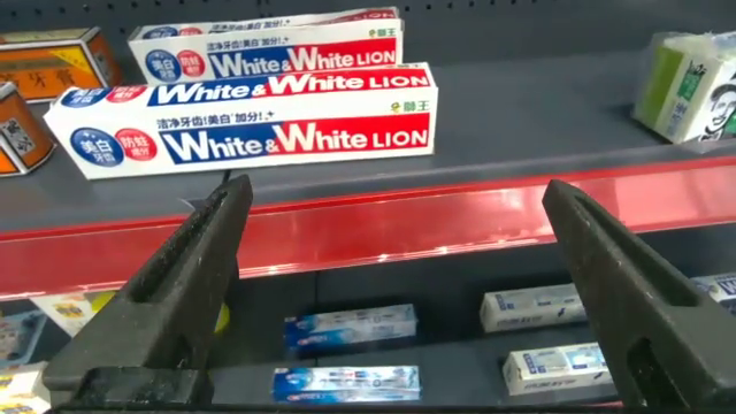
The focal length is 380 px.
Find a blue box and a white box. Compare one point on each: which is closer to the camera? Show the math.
Blue box: at (343, 384), depth ≈ 51.5 cm
White box: at (330, 115), depth ≈ 20.4 cm
Compare the depths: 20.4 < 51.5
Closer to the camera: white box
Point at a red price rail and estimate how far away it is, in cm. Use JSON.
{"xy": [363, 229], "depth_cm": 21.2}
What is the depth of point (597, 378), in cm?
52.3
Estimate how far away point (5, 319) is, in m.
0.608
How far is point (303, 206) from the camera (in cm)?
20.4
